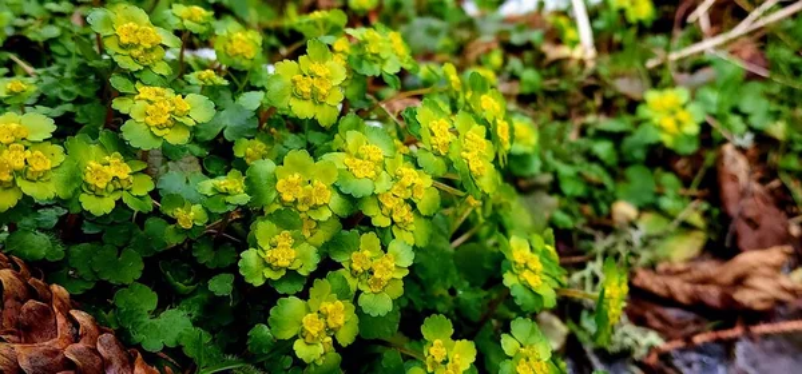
The yellow flower cluster seen at (302,193) — how long is it in mm? A rough figure will do. Number only.
=> 16
Now determine: the fallen leaf seen at (725,281) or the yellow flower cluster seen at (302,193), which is farther from the camera?
=> fallen leaf
